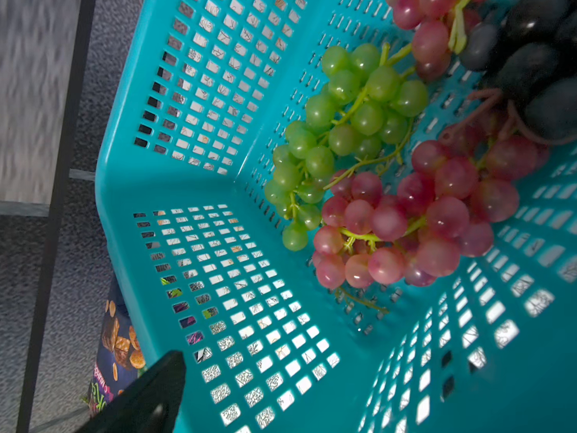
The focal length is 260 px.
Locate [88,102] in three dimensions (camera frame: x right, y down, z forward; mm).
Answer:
(-252, -135, 351)

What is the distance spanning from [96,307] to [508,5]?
1.815 ft

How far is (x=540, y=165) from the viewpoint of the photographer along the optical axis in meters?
0.105

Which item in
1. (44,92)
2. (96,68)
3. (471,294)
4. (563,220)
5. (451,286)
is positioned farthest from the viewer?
(96,68)

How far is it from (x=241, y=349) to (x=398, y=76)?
0.550 feet

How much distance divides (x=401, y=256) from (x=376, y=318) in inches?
2.05

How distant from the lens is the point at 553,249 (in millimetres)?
73

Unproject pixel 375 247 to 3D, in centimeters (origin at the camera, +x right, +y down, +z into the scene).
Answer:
(4.9, 1.6, 14.3)

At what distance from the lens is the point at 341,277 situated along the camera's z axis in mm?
156

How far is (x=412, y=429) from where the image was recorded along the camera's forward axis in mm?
87

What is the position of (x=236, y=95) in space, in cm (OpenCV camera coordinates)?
(-4.4, -9.9, 23.2)

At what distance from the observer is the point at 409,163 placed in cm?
15.6

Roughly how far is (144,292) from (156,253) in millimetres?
29

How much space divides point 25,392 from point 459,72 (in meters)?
0.598

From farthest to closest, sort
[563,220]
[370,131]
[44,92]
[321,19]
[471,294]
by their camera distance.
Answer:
[44,92] > [321,19] > [370,131] > [471,294] > [563,220]

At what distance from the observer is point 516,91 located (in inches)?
4.18

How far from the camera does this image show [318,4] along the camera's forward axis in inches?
8.37

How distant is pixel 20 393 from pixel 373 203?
0.526m

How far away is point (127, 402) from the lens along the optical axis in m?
0.074

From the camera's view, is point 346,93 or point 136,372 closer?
point 346,93

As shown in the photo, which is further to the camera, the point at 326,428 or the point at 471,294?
the point at 326,428

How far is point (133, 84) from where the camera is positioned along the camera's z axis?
194mm

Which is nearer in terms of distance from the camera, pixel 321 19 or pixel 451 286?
pixel 451 286
